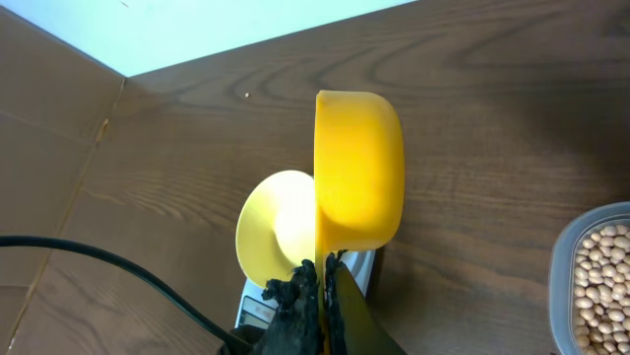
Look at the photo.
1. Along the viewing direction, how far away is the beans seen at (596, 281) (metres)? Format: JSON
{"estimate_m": 0.197}
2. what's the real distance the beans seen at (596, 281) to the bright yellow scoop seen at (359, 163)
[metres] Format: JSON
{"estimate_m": 0.207}
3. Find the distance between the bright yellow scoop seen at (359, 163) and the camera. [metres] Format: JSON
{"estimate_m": 0.091}
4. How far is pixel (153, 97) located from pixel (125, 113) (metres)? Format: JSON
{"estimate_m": 0.125}
